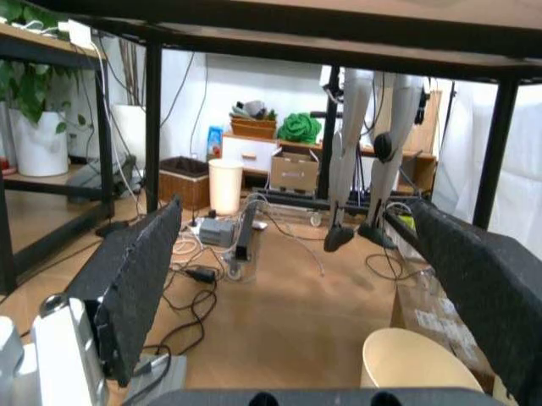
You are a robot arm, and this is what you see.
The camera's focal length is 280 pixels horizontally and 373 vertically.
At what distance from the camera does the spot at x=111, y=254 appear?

82 mm

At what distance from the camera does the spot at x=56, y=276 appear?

1180 mm

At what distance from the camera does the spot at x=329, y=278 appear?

1417 mm

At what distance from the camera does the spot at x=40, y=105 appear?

2103 mm

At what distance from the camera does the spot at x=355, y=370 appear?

929 mm

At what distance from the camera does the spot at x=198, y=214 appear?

1971 mm

